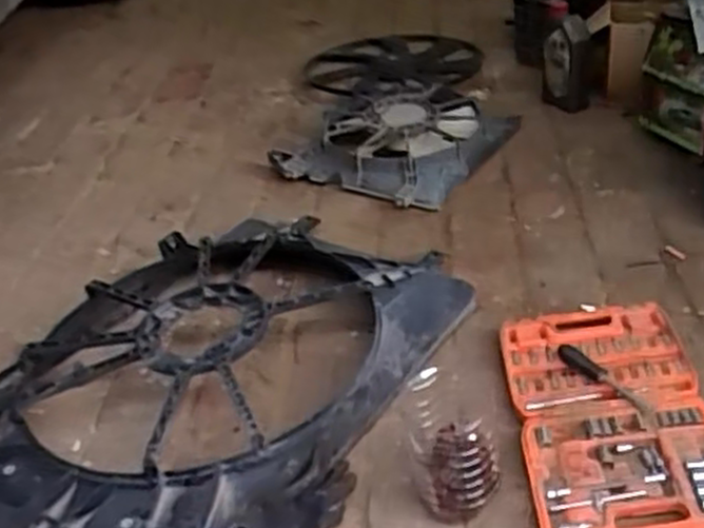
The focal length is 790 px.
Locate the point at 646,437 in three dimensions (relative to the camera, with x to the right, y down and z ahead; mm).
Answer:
(363, 216, 940)

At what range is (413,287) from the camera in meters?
1.234

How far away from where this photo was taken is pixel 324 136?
1.646 m

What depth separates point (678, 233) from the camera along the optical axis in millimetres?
1284

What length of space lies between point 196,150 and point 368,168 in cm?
50.9

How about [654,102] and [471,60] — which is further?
[471,60]

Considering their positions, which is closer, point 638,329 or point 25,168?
point 638,329

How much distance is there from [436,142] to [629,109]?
43.7 centimetres

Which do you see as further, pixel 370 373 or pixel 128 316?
pixel 128 316

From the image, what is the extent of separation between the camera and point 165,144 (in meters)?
1.919

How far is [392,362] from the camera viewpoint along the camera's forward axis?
3.643 feet

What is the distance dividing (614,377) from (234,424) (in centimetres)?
51.5

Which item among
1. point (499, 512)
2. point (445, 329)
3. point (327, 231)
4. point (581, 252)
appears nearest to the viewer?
point (499, 512)

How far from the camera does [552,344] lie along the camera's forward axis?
110.5cm

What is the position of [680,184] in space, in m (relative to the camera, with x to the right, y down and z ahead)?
(0.599, -0.144, 1.369)

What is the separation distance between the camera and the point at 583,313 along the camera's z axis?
1151 mm

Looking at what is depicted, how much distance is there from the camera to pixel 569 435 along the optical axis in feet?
3.161

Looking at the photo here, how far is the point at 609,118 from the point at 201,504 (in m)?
1.140

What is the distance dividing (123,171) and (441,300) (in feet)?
3.125

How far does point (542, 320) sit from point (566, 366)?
106 mm

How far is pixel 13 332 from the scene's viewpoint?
53.48 inches

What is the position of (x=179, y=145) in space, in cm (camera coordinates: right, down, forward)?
(-37.6, -27.0, 189.9)

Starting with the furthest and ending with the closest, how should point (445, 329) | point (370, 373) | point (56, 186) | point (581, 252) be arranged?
point (56, 186) → point (581, 252) → point (445, 329) → point (370, 373)
